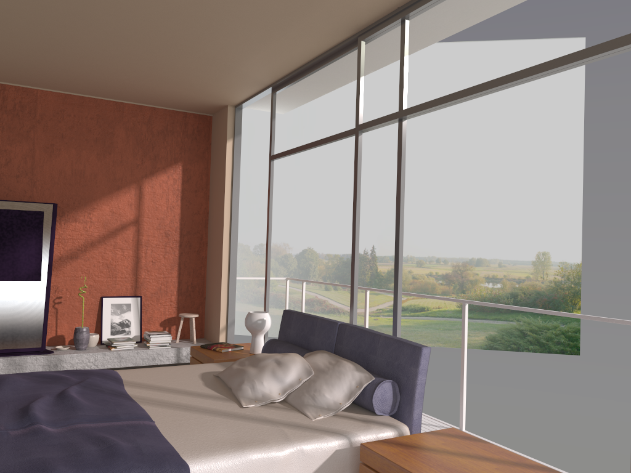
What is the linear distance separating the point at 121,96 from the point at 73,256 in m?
1.93

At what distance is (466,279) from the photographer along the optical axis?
2239 cm

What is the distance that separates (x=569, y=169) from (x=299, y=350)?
21090 mm

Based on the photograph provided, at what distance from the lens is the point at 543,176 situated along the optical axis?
2200 centimetres

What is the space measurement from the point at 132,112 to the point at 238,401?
4646 mm

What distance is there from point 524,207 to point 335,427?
2125cm

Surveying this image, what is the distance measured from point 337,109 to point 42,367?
64.3 feet

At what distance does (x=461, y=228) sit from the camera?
73.8ft

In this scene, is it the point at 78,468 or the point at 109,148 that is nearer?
the point at 78,468

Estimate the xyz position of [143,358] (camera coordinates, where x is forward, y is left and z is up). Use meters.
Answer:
(6.07, 1.91, -1.35)

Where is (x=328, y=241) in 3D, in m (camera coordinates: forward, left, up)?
(23.46, -0.54, -0.22)

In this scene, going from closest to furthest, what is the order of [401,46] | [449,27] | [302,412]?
[302,412] → [401,46] → [449,27]

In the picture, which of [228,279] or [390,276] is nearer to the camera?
[228,279]

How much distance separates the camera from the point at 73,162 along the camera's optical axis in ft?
20.6

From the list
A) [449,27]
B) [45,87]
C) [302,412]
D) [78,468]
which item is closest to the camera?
[78,468]

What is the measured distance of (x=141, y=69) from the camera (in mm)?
5356

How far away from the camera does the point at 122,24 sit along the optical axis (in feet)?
14.1

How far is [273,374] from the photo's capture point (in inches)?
124

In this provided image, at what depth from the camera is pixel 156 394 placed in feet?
10.4

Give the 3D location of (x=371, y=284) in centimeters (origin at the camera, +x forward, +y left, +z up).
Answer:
(2307, -238, -202)

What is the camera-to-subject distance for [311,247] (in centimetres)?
2357

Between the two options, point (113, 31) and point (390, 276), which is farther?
point (390, 276)

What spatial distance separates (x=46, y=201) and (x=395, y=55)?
414 cm
